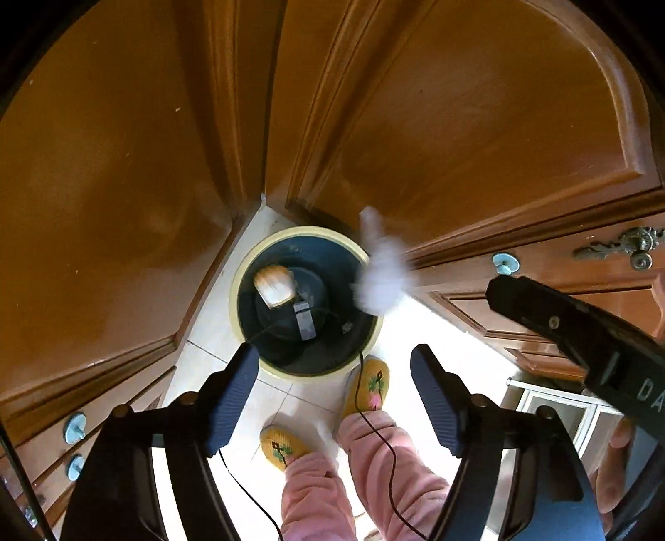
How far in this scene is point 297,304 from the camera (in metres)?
0.55

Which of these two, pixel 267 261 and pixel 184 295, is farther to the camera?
pixel 267 261

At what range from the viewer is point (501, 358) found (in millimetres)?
769

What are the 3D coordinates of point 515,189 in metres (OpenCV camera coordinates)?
(0.168, -0.083, 0.177)

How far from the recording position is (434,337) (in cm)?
69.9

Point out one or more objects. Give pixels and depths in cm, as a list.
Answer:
- small grey scrap (304, 323): 55.3 cm
- bin (245, 266): 36.9 cm

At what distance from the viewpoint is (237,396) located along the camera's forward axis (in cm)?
9.2

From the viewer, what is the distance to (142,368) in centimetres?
26.4

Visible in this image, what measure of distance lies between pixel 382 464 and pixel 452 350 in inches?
17.33

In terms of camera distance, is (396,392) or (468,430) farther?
(396,392)

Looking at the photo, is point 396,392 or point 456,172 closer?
point 456,172

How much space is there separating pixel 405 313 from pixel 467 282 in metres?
0.31

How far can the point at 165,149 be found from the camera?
138 millimetres

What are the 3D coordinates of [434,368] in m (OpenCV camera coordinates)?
(0.044, 0.037, 0.098)

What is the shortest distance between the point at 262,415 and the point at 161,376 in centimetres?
29.0

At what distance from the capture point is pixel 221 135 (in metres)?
0.20

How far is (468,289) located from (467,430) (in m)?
0.41

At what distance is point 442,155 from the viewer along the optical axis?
0.658 ft
